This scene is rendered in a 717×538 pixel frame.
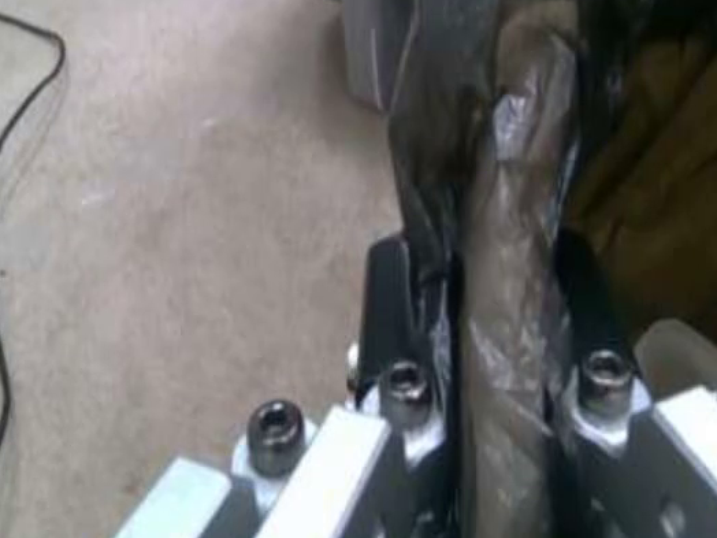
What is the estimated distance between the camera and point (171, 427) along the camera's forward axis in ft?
1.744

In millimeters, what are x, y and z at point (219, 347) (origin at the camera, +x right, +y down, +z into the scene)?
(-114, 48, 576)

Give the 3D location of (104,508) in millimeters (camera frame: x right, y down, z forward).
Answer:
(-177, 125, 494)

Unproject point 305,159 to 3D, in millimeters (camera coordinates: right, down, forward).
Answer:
(-55, -89, 722)

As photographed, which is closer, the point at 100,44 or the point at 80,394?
the point at 80,394

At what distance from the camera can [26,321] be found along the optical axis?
0.603 metres

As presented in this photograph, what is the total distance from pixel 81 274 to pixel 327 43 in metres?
0.388

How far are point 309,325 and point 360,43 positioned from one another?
0.275m

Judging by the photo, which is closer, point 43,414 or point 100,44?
point 43,414

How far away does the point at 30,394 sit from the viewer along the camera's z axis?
55.6cm

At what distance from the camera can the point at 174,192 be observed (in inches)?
27.52

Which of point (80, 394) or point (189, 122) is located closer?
point (80, 394)

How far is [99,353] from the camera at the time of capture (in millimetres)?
578

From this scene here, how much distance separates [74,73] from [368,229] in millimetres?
439

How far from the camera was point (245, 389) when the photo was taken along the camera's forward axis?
21.64 inches

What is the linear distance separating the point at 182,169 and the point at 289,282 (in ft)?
0.603

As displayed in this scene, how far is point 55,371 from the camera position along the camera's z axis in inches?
22.37

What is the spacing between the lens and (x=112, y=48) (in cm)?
88.3

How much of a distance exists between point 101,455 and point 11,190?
0.303 meters

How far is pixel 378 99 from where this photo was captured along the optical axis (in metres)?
0.764

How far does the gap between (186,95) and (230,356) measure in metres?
0.334
